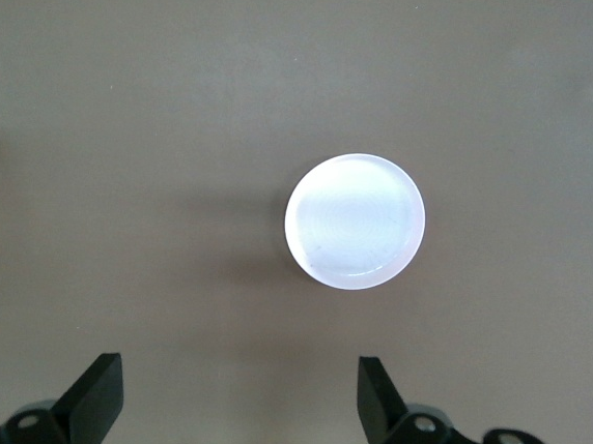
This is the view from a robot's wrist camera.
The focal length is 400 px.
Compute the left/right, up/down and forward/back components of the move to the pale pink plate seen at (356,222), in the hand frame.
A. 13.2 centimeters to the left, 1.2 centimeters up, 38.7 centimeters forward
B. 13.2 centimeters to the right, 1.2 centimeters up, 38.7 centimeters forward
B
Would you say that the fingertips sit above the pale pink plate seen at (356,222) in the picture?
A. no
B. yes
A
